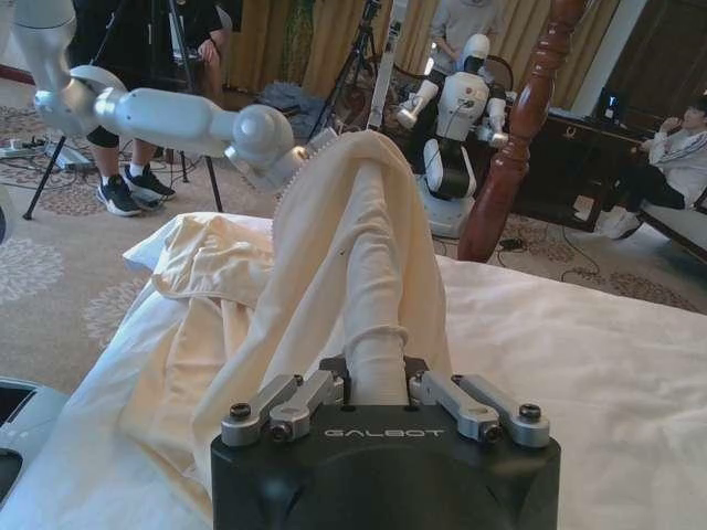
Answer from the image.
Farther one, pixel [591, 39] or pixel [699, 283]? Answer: pixel [591, 39]
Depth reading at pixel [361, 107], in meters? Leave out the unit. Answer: 3.58
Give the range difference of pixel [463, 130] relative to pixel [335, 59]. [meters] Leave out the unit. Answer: -1.61
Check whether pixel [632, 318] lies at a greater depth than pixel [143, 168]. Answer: no
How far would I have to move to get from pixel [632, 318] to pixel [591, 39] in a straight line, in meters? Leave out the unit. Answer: 4.58
